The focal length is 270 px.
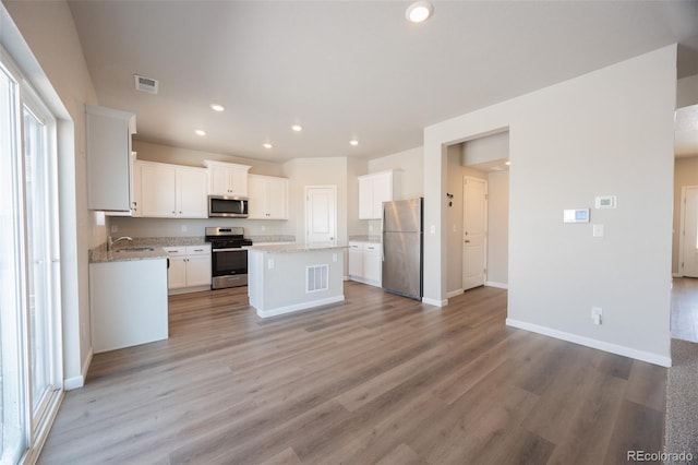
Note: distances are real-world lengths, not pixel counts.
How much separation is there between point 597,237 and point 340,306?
124 inches

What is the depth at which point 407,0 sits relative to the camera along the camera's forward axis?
1.84 m

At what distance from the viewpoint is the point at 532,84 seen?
2936 millimetres

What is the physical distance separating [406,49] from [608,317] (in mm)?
3174

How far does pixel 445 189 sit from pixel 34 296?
14.3 ft

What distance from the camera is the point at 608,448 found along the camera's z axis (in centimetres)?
154

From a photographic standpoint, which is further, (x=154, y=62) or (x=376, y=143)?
(x=376, y=143)

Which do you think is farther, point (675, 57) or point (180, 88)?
point (180, 88)

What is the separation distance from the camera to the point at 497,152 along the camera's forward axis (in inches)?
173

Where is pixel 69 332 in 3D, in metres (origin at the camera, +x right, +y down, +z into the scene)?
(-2.10, 0.75, 2.06)

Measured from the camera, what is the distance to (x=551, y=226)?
3.02 m

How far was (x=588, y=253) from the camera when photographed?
2785mm

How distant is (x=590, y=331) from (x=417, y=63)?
10.4ft

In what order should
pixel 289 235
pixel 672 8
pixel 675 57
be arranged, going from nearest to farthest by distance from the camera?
pixel 672 8, pixel 675 57, pixel 289 235

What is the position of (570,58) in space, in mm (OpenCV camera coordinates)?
(2010, -1576, 2480)

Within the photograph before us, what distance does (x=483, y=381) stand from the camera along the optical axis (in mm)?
2188

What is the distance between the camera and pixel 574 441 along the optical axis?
159 centimetres

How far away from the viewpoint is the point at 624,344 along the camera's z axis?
2605mm

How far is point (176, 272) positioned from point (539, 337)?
5.44 metres

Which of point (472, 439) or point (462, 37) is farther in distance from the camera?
point (462, 37)

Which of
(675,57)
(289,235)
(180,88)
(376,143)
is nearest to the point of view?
(675,57)

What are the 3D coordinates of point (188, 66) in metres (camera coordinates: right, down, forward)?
(-1.53, -1.58, 2.60)

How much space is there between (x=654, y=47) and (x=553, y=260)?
6.68ft
